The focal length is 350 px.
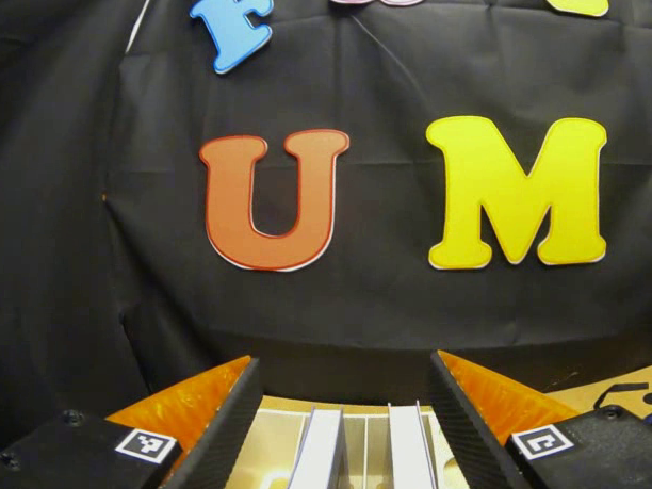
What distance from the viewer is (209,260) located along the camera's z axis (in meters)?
0.641

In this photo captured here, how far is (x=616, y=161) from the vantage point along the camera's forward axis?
0.419 m

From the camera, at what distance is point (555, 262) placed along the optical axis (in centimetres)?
48.3

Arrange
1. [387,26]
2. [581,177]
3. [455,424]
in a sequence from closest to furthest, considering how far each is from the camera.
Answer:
[455,424] < [581,177] < [387,26]

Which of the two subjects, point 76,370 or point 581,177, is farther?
point 76,370

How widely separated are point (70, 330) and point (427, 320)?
74.0 cm

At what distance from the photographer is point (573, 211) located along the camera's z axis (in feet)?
1.503

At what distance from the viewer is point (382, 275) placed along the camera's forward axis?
0.563 m

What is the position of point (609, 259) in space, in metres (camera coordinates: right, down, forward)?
(0.509, 0.044, 0.456)

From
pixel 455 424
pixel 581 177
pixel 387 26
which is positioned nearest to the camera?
pixel 455 424

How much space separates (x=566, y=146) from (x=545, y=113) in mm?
73

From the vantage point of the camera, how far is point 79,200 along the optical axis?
23.93 inches

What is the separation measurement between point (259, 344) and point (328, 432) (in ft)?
1.253

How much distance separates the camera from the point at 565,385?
52.2cm

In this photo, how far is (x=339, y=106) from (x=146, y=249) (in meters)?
0.518

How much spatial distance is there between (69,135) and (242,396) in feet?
2.603

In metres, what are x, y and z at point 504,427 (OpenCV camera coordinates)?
(0.052, 0.065, 0.079)

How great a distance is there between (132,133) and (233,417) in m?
0.770

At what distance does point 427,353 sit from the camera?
0.562 m

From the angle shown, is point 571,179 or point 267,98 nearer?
point 571,179

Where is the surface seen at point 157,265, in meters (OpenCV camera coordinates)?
(-0.361, 0.058, 0.664)

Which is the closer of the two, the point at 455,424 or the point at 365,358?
the point at 455,424

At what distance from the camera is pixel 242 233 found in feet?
2.030
